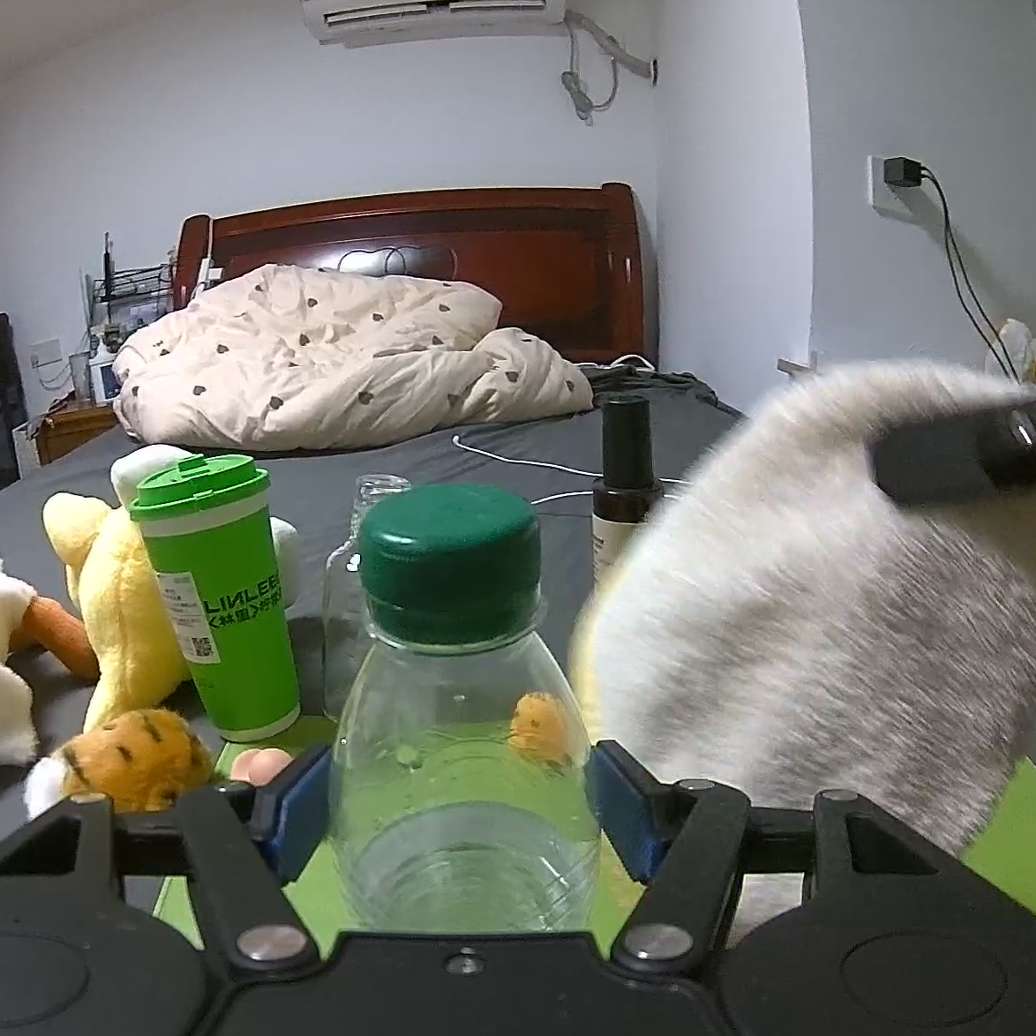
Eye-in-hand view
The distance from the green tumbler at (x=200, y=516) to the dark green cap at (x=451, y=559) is 28.4 centimetres.
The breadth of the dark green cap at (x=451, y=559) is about 3.1 centimetres.
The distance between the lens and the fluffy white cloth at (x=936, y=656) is 13.0 centimetres.
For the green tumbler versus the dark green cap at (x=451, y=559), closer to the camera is the dark green cap.
